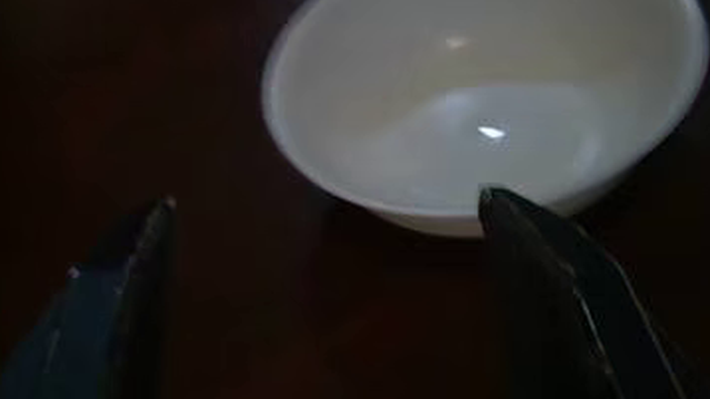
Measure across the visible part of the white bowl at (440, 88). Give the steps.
Real size ≈ 14.3 cm
Edge pixels: (270, 130), (705, 23)
Size in the image = √((705 − 270)² + (130 − 23)²) = 448 px
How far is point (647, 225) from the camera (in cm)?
25.1
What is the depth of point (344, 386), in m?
0.251
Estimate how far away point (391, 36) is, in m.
0.328
